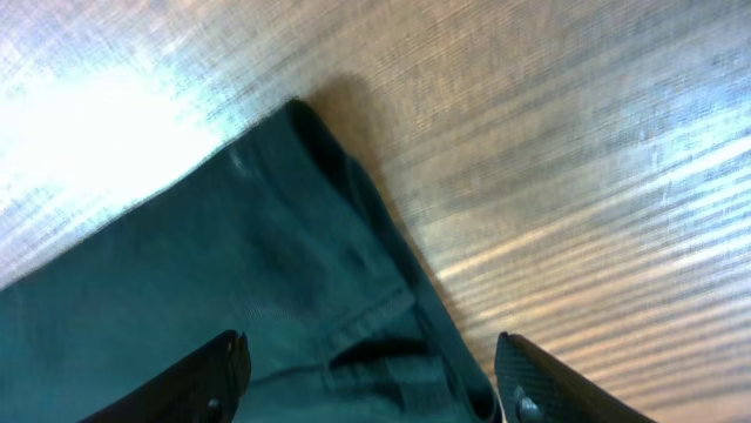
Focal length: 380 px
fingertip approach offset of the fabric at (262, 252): 6.0 cm
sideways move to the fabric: left 4.4 cm
